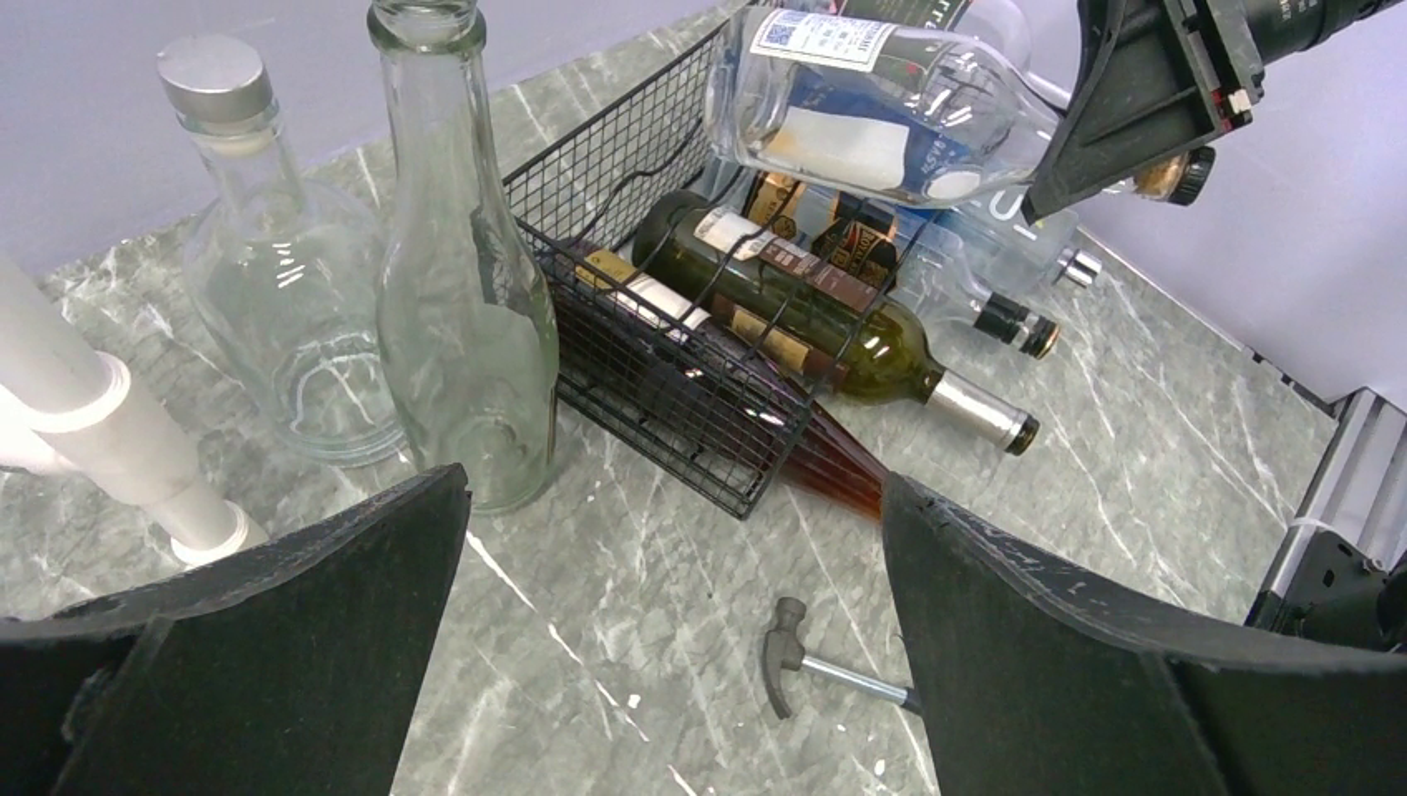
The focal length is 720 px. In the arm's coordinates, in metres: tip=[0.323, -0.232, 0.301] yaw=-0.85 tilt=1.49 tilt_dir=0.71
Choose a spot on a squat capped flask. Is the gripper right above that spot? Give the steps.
Squat capped flask: pixel (282, 299)
Where the gripper would land: (595, 730)
Offset right in the image ≈ -0.165 m
Offset up in the image ≈ 0.152 m
Image right, in the arm's axes = (cos(yaw), sin(yaw)) = (cos(-0.85), sin(-0.85)) = (0.660, -0.751)
Image up, in the arm's axes = (-sin(yaw), cos(yaw)) = (0.751, 0.660)
Move = offset right * image right + offset up * image up = -0.165 * (0.660, -0.751) + 0.152 * (0.751, 0.660) = (0.005, 0.224) m
Goal = tip + move = (0.323, -0.232) + (0.005, 0.224) = (0.328, -0.008) m
Distance to move = sqrt(0.005^2 + 0.224^2) = 0.224 m
Lined up (within 0.02 m)? 0.224 >= 0.02, so no
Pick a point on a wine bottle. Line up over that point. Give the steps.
Wine bottle: pixel (880, 116)
Where the gripper would land: (595, 730)
Offset right in the image ≈ 0.117 m
Offset up in the image ≈ 0.280 m
Image right, in the arm's axes = (cos(yaw), sin(yaw)) = (cos(-0.85), sin(-0.85)) = (0.660, -0.751)
Image up, in the arm's axes = (-sin(yaw), cos(yaw)) = (0.751, 0.660)
Move = offset right * image right + offset up * image up = 0.117 * (0.660, -0.751) + 0.280 * (0.751, 0.660) = (0.288, 0.097) m
Goal = tip + move = (0.323, -0.232) + (0.288, 0.097) = (0.611, -0.135) m
Distance to move = sqrt(0.288^2 + 0.097^2) = 0.304 m
Lined up before moving (within 0.02 m)? 0.304 >= 0.02, so no
